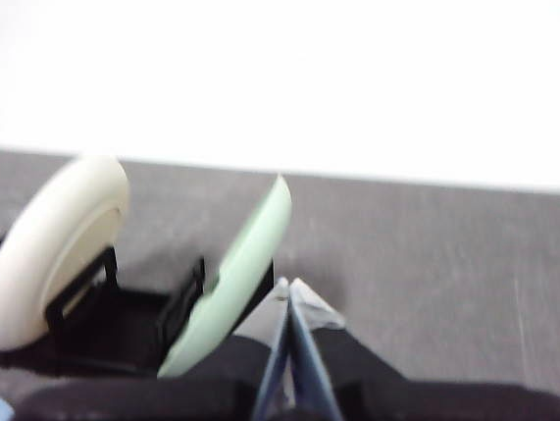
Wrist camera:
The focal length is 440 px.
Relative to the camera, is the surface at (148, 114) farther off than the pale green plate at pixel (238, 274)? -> Yes
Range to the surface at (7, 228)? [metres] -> 0.648m
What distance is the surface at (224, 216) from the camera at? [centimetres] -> 67.9cm
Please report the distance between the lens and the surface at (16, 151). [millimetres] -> 910mm
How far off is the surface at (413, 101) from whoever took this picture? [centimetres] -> 73.2cm
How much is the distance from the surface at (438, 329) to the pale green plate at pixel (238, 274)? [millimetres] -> 262mm
